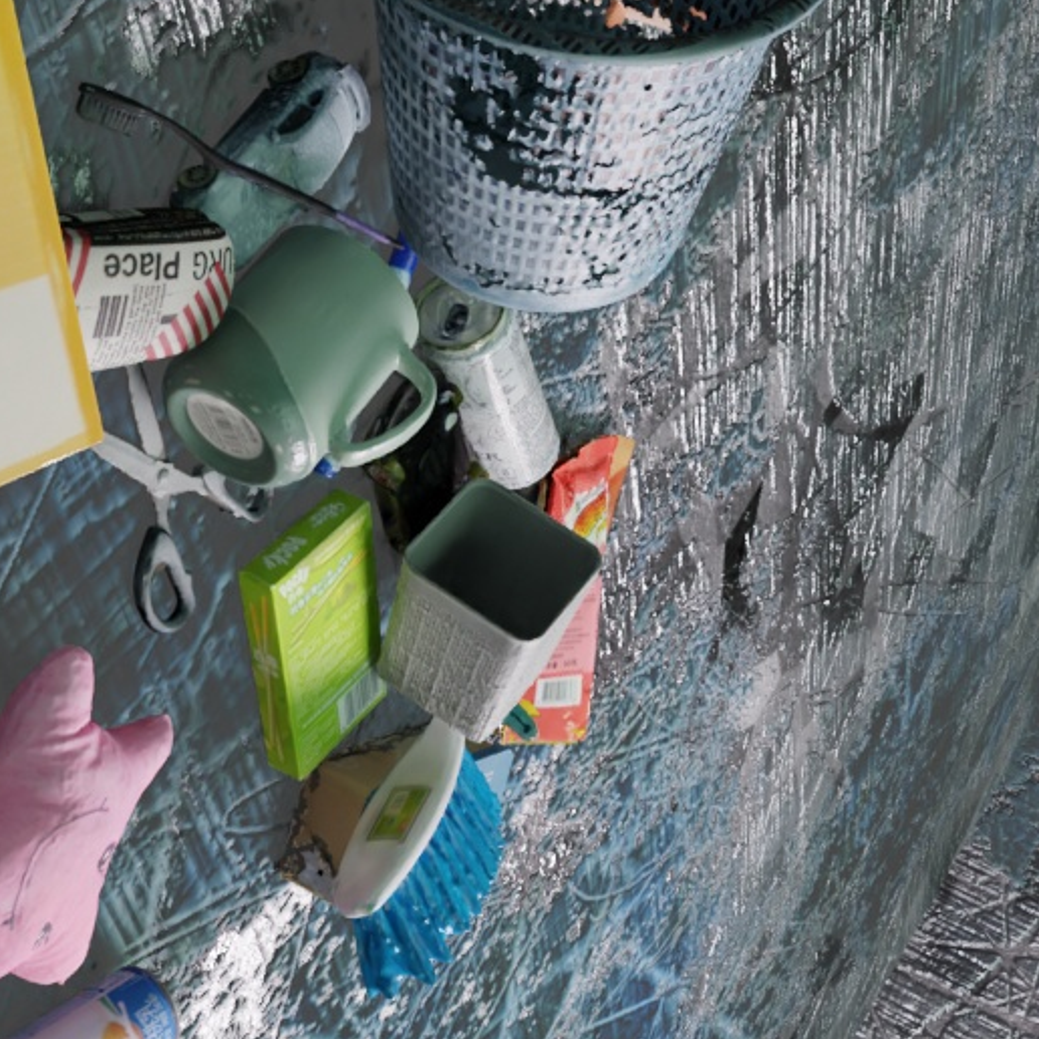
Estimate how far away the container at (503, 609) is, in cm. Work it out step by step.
Edges: (539, 508), (414, 704)
Physical span across the line of sight ≈ 13.3 cm
Span in pixels = √((539 − 414)² + (704 − 508)²) = 232 px
Focal length ≈ 1850 px
Distance = focal length × physical span ÷ span in pixels = 1850 × 13.3 ÷ 232 = 106.1 cm
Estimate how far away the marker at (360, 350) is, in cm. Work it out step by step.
Edges: (321, 226), (363, 466)
Physical span across the line of sight ≈ 13.1 cm
Span in pixels = √((363 − 321)² + (466 − 226)²) = 244 px
Distance = focal length × physical span ÷ span in pixels = 1850 × 13.1 ÷ 244 = 99.3 cm
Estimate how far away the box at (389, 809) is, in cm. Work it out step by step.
Edges: (449, 725), (333, 907)
Physical span across the line of sight ≈ 13.8 cm
Span in pixels = √((449 − 333)² + (907 − 725)²) = 216 px
Distance = focal length × physical span ÷ span in pixels = 1850 × 13.8 ÷ 216 = 118.2 cm
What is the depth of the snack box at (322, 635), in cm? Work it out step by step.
Edges: (298, 519), (316, 767)
Physical span across the line of sight ≈ 14.1 cm
Span in pixels = √((316 − 298)² + (767 − 519)²) = 249 px
Distance = focal length × physical span ÷ span in pixels = 1850 × 14.1 ÷ 249 = 104.8 cm
